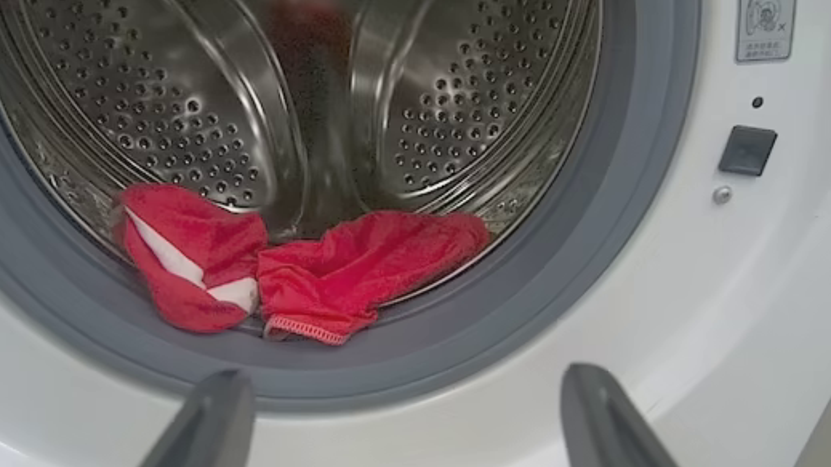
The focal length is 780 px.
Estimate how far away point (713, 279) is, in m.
0.384
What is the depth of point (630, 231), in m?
0.364
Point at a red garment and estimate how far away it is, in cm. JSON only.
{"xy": [378, 255], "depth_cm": 44.8}
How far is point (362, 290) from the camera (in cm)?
43.0
